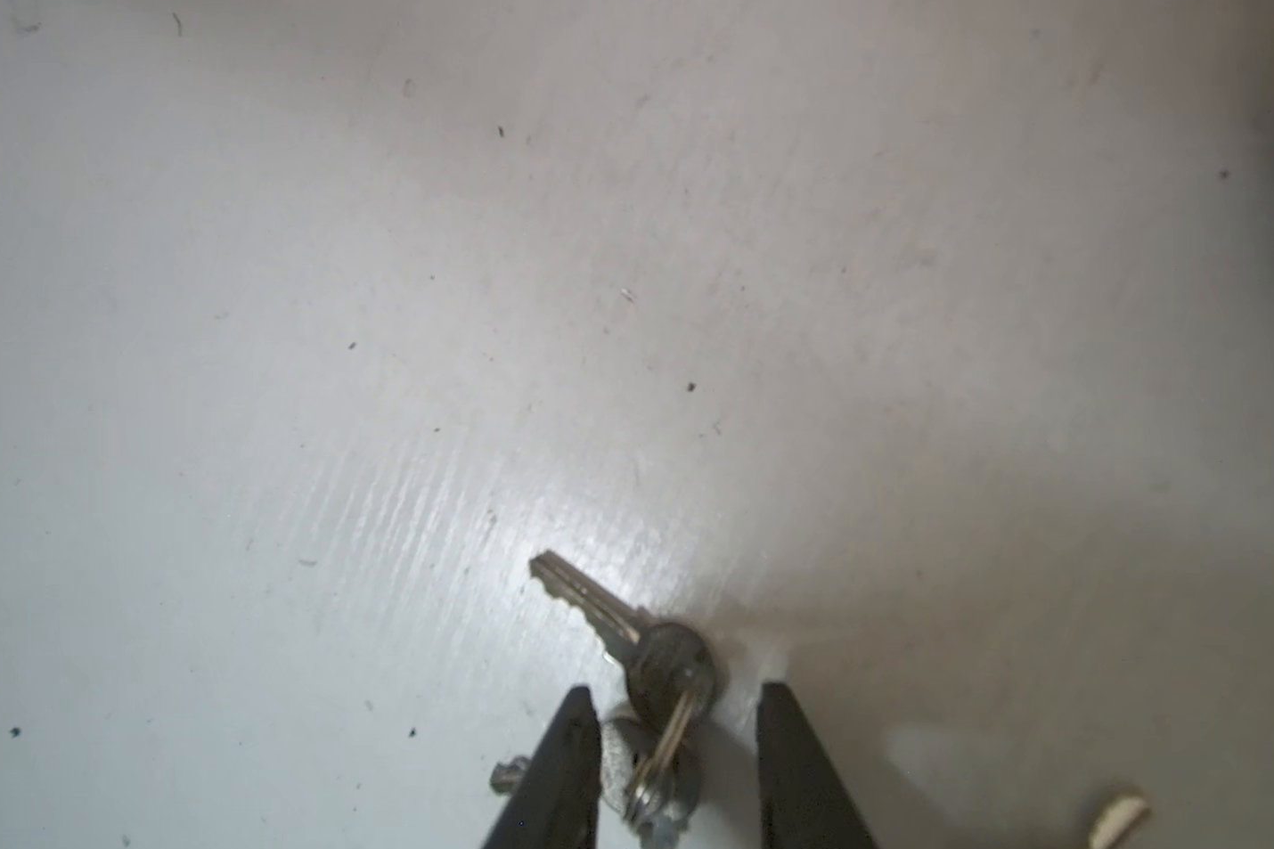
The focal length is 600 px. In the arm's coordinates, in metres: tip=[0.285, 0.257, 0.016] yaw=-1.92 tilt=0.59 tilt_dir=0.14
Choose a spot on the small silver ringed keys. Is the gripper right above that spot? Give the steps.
Small silver ringed keys: pixel (660, 670)
Spot straight below the gripper: (685, 698)
Offset right in the image ≈ -0.005 m
Offset up in the image ≈ 0.004 m
Image right, in the arm's axes = (cos(yaw), sin(yaw)) = (cos(-1.92), sin(-1.92)) = (-0.342, -0.940)
Image up, in the arm's axes = (-sin(yaw), cos(yaw)) = (0.940, -0.342)
Move = offset right * image right + offset up * image up = -0.005 * (-0.342, -0.940) + 0.004 * (0.940, -0.342) = (0.005, 0.003) m
Target = tip + move = (0.285, 0.257) + (0.005, 0.003) = (0.290, 0.260) m
Length of the move = sqrt(0.005^2 + 0.003^2) = 0.006 m
Lined up (within 0.02 m)? 0.006 < 0.02, so yes
